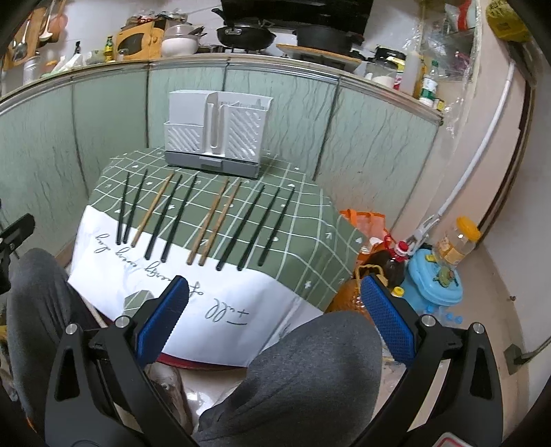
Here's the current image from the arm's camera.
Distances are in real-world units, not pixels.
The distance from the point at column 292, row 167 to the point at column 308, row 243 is 30.0 cm.
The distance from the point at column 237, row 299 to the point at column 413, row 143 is 83.5 cm.
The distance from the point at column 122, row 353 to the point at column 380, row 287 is 11.2 cm.
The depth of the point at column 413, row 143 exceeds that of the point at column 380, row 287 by 57.5 cm.
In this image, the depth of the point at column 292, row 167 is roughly 58.2 cm.
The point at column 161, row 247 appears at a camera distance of 28.1 cm.
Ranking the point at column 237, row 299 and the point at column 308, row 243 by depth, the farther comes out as the point at column 308, row 243.
